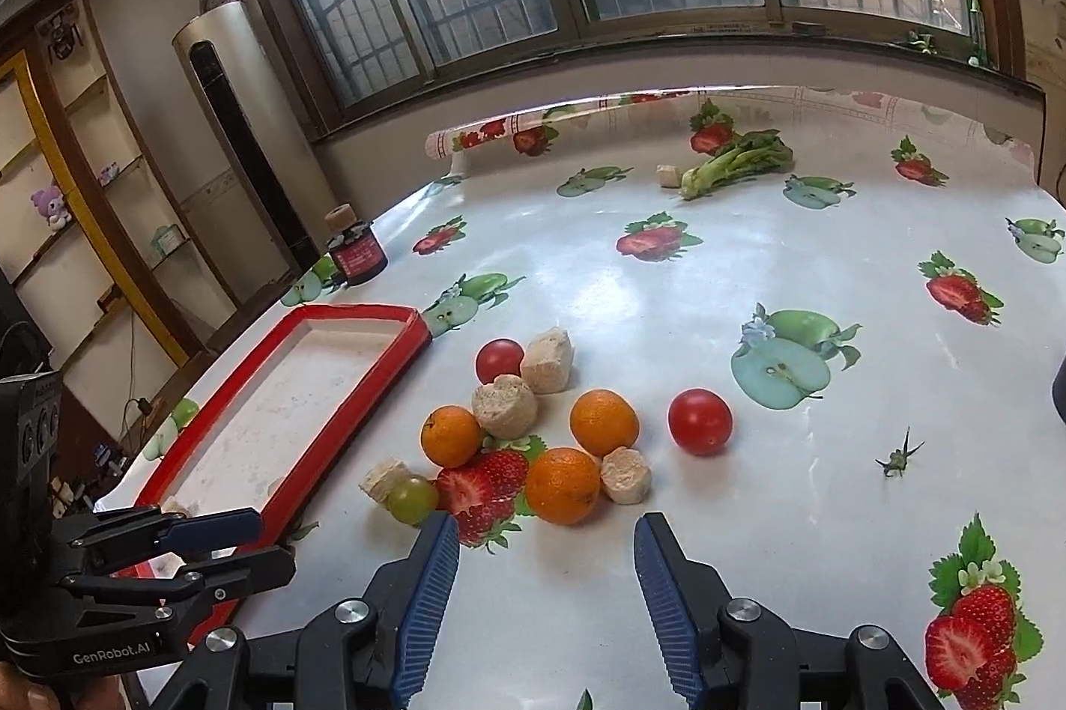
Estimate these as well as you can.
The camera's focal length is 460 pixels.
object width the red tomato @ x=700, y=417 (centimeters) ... 3.3
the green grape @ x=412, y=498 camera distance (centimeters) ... 23.3
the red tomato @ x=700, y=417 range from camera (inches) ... 8.2
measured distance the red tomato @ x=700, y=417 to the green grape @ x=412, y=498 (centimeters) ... 15.1
